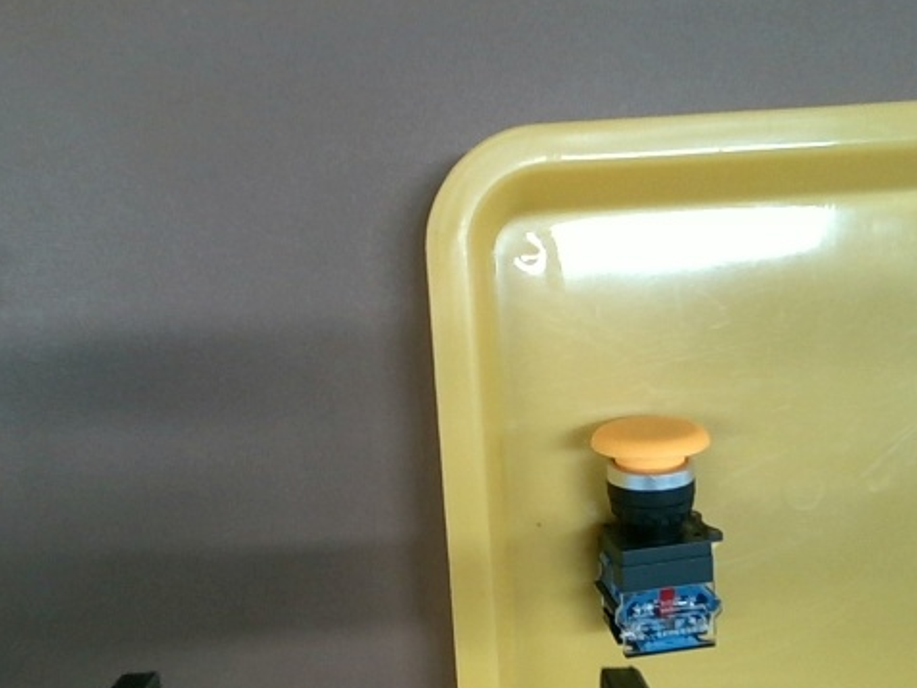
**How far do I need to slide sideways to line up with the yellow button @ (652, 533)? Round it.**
Around 0.09 m to the right.

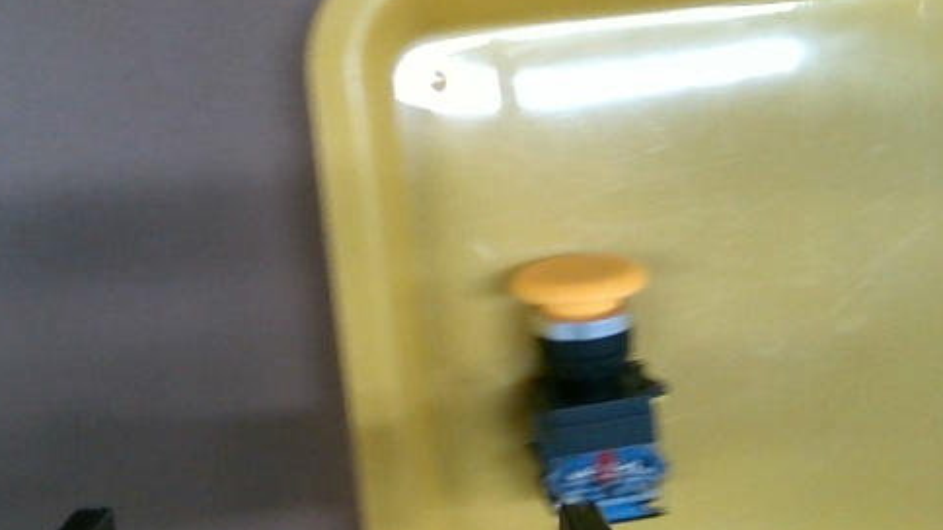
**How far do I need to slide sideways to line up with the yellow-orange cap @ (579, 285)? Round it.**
Around 0.07 m to the right.

